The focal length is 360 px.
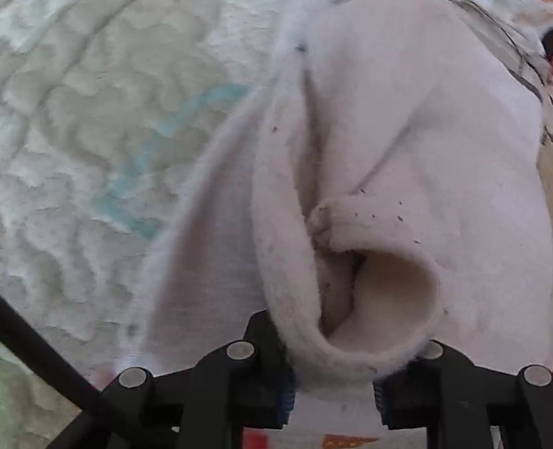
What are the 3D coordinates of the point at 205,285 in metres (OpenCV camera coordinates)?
(-0.028, 0.024, 0.135)

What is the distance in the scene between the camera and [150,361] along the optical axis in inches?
4.95

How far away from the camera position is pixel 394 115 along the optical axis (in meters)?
0.136

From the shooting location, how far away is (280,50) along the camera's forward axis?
183 mm

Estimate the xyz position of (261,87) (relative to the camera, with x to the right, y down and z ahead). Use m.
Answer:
(-0.009, -0.069, 0.173)

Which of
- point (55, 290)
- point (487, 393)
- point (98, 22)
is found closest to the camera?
point (487, 393)

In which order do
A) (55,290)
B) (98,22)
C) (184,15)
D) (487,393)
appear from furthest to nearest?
(184,15)
(98,22)
(55,290)
(487,393)

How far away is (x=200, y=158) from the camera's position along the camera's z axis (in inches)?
6.19

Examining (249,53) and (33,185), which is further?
(249,53)

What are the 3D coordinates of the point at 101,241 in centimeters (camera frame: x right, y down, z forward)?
(-7.1, 0.8, 13.2)

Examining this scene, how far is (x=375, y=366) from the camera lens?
70 millimetres

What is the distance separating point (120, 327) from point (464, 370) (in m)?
0.119

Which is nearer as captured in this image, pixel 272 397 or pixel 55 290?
pixel 272 397

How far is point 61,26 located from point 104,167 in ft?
0.247

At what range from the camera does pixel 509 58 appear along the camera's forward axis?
28.5 cm

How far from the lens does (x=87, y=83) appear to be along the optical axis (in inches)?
5.38

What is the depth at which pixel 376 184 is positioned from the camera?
0.130m

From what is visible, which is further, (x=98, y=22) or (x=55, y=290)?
(x=98, y=22)

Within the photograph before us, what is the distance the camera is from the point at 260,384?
0.075 m

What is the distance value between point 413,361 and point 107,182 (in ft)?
0.424

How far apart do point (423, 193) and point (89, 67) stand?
160 mm

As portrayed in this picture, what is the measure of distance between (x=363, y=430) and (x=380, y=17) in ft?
0.661

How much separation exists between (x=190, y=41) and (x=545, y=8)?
364 mm
